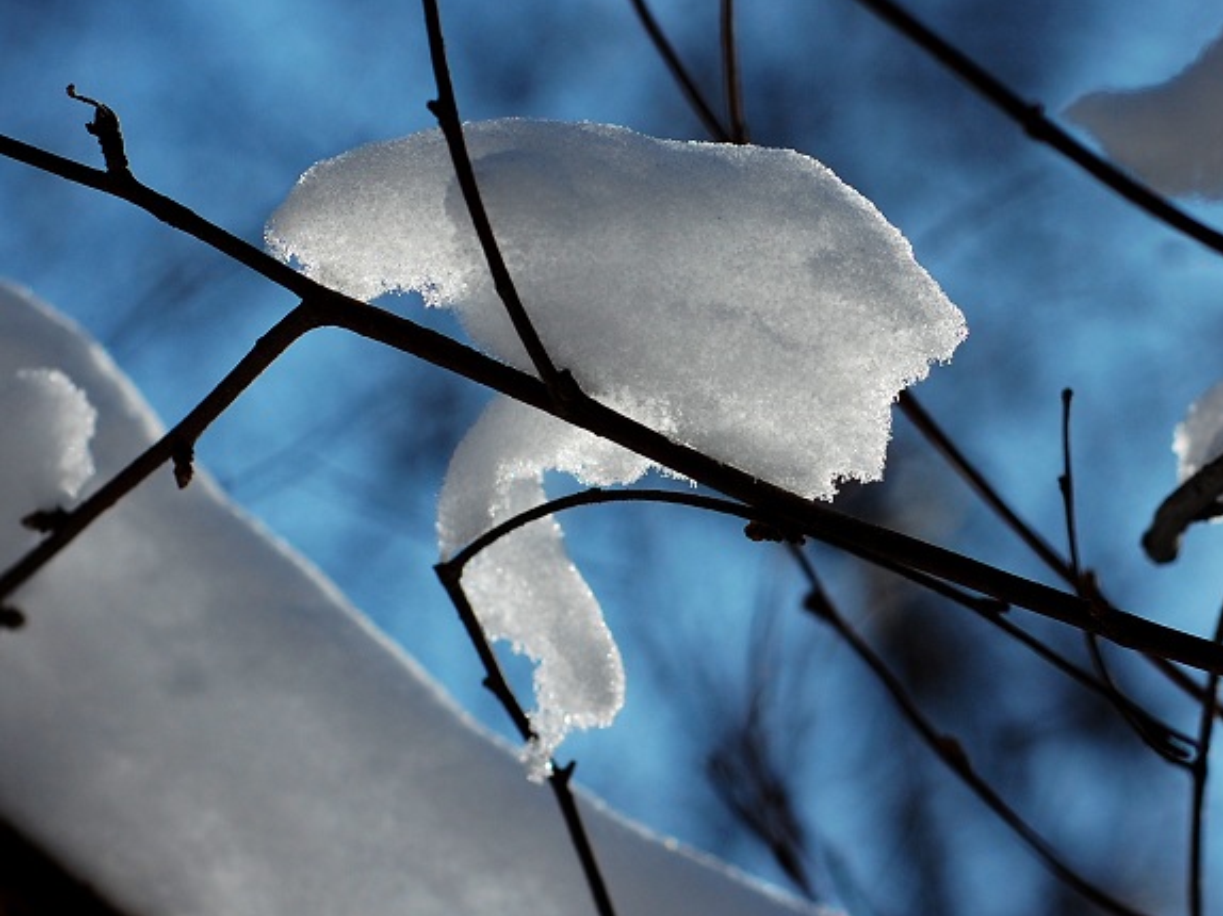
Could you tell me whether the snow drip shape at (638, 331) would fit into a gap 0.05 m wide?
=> no
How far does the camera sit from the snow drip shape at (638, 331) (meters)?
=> 0.368
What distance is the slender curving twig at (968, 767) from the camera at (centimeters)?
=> 49.5
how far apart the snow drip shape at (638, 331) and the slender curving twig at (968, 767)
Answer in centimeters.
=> 16.8
